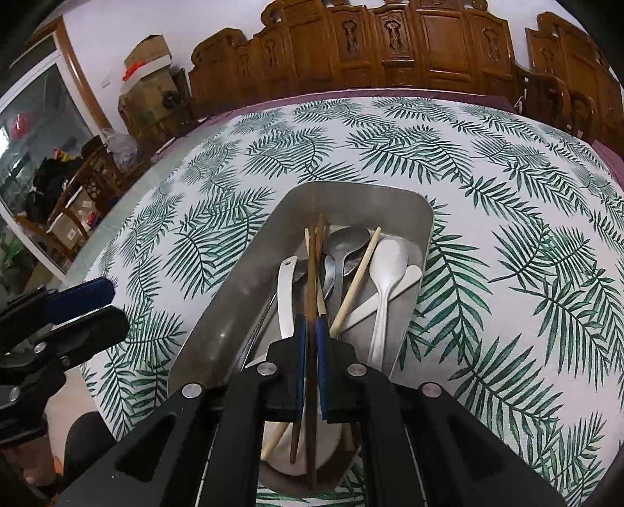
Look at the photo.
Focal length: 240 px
The range from the camera to the spot at pixel (360, 167) is 29.5cm.
The range from the camera to the spot at pixel (270, 279) is 20.3cm.
The range from the camera to the spot at pixel (350, 318) is 16.8cm.
